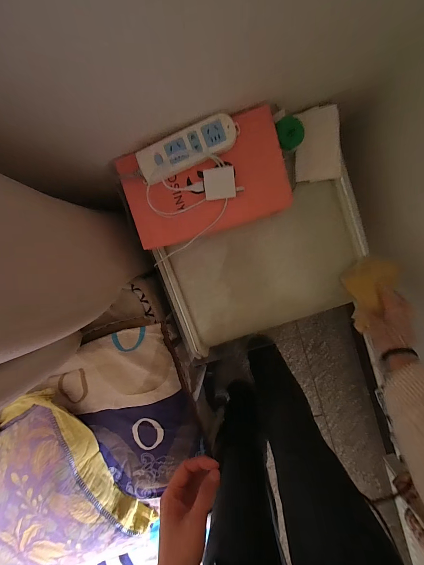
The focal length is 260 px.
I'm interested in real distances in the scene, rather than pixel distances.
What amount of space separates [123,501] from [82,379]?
12.05 inches

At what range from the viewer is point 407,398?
345mm

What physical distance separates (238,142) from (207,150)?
0.224ft

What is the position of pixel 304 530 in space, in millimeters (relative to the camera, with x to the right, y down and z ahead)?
(168, 449, 466)

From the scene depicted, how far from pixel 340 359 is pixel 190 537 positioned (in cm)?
93.8

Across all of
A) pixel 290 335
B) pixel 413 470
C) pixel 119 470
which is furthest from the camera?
pixel 290 335

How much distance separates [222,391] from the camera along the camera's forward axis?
3.374 feet

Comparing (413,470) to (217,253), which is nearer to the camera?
(413,470)

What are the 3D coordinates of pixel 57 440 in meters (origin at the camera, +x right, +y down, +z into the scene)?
(-0.332, 0.338, 0.552)

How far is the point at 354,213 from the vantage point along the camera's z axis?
1.754 feet

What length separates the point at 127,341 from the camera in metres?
0.546

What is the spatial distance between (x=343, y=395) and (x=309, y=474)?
25.27 inches

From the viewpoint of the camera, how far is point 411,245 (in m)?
0.589

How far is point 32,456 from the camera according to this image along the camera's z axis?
0.533 metres

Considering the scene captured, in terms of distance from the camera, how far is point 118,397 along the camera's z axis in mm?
567

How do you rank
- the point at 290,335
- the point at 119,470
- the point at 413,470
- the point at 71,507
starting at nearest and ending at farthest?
the point at 413,470 < the point at 71,507 < the point at 119,470 < the point at 290,335

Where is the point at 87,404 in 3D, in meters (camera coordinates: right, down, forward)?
(-0.278, 0.270, 0.572)

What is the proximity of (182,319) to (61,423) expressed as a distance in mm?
331

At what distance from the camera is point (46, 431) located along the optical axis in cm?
54.7

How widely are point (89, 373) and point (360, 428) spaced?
1093 millimetres

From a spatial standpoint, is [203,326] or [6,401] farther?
[203,326]

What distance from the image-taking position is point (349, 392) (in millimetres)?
1050
